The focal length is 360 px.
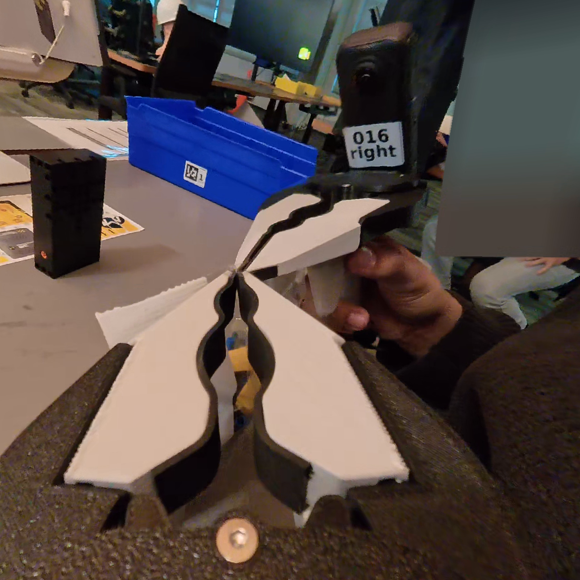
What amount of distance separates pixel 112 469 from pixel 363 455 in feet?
0.152

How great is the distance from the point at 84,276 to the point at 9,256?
71mm

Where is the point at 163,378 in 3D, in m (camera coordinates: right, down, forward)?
(-0.030, 0.021, 0.080)

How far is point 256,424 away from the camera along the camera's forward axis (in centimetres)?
7.2

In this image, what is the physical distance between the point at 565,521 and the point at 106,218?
47.0cm

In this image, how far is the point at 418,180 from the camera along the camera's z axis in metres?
0.247

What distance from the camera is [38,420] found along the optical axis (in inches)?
2.60

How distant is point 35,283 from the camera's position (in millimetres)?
289

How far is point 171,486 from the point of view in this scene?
0.063 m

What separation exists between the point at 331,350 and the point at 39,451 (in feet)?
0.226

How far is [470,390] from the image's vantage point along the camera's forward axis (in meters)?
0.261

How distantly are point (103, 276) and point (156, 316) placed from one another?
24.8 centimetres

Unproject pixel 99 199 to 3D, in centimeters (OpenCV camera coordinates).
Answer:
(-17.5, -8.2, 31.2)

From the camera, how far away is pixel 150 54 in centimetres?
220.6

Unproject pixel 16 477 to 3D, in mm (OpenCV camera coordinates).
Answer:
(-48, 33, 55)

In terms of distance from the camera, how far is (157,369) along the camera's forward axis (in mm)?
83

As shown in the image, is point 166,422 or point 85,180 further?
point 85,180

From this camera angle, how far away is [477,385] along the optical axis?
256mm

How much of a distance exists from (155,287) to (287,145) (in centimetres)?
47.9
